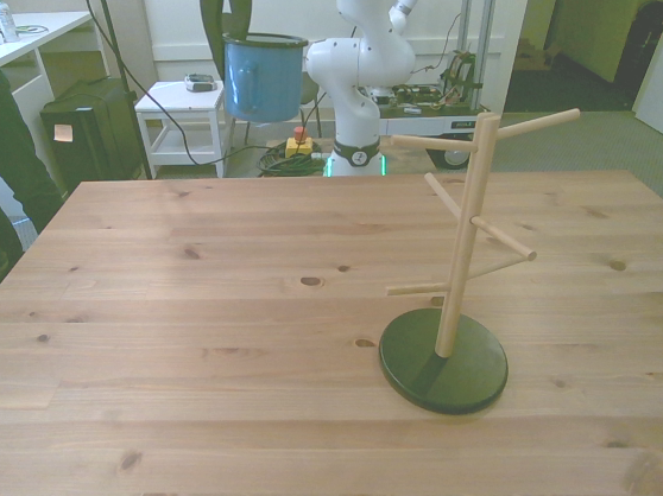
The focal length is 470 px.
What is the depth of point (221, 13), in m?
0.473
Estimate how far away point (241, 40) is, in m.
0.488
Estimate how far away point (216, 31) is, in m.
0.476
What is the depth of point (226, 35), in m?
0.475
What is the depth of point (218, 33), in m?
0.477
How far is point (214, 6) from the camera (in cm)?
47.1
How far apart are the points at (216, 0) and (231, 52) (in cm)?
5.2
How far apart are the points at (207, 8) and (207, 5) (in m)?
0.003
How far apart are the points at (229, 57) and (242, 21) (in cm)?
3.8
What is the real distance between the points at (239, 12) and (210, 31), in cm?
3.5
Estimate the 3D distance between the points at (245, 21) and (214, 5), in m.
0.035
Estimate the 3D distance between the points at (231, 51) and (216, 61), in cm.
1.8
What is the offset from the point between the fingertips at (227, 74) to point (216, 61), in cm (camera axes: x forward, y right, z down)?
-1.2, -0.9, -1.0
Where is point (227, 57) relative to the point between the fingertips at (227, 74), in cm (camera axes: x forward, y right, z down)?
-1.5, 0.2, -1.3
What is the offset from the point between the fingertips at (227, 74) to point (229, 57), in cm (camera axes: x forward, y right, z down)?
-1.6, 0.4, -1.2
